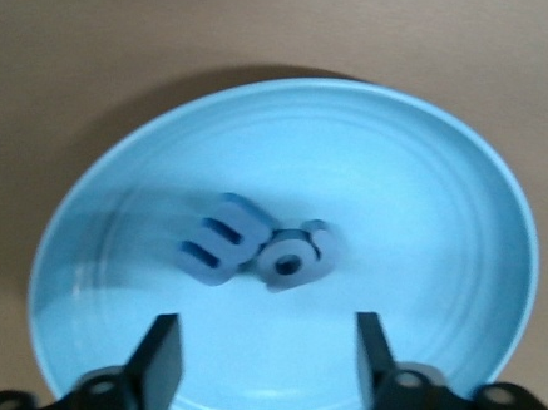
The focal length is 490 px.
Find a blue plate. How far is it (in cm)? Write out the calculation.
Position in the image: (426, 210)
Opposite edges: (34, 267), (537, 267)
Size in the image = 537 - 34 = 503 px
Physical size ≈ 19.0 cm
Depth = focal length * physical size / size in the image = 490 * 19.0 / 503 = 18.5 cm
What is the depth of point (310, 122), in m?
0.18
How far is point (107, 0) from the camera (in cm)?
15.8
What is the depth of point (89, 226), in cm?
17.4
